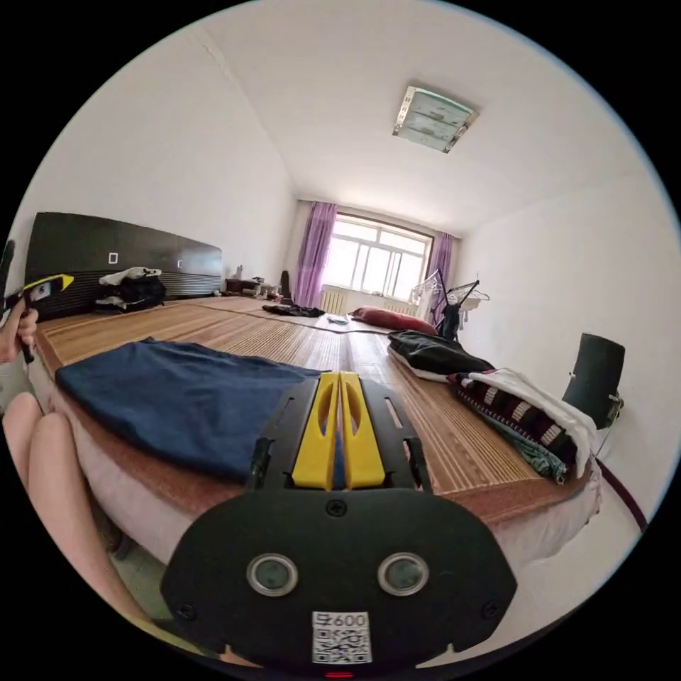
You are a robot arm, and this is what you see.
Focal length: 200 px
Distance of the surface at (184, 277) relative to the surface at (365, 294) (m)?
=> It comes to 3.999 meters.
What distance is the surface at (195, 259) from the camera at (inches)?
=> That's 69.2 inches.
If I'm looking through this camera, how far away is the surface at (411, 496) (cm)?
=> Roughly 4.6 centimeters.
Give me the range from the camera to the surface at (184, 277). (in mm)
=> It's 1632 millimeters away.
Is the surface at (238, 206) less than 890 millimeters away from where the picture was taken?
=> Nope.
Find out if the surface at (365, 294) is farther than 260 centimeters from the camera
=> Yep.
